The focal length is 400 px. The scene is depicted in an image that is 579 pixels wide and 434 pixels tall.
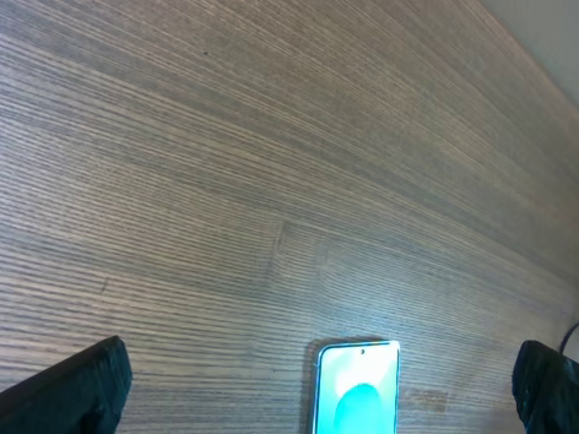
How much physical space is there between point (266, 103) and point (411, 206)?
5.52 inches

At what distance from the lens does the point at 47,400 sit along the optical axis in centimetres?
7.2

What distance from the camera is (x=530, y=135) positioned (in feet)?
1.37

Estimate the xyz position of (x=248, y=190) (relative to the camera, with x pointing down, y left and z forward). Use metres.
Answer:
(-0.015, 0.023, 0.237)

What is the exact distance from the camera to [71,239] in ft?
0.62

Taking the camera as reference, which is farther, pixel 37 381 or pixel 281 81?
pixel 281 81

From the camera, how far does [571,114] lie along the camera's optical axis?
0.48m

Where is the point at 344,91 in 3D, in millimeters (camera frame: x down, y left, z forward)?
(-90, -39, 281)

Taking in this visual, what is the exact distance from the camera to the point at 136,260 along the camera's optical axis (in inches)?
8.00

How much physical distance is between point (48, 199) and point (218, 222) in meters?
0.08

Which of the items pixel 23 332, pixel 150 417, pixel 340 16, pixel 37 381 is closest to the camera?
pixel 37 381

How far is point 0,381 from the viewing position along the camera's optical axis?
173 millimetres

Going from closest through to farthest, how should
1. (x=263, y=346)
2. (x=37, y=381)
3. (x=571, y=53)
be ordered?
(x=37, y=381) → (x=263, y=346) → (x=571, y=53)

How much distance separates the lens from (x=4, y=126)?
0.18 metres

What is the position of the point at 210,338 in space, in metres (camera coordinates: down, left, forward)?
(0.066, 0.042, 0.218)

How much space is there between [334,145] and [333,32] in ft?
0.27

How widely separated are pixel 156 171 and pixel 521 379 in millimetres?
185

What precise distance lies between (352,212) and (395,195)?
46 mm

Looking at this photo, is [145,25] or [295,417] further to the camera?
[295,417]

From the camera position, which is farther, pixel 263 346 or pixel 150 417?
pixel 263 346

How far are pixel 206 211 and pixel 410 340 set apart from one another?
0.18m

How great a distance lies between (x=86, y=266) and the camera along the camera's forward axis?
19.2 centimetres

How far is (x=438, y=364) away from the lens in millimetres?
311
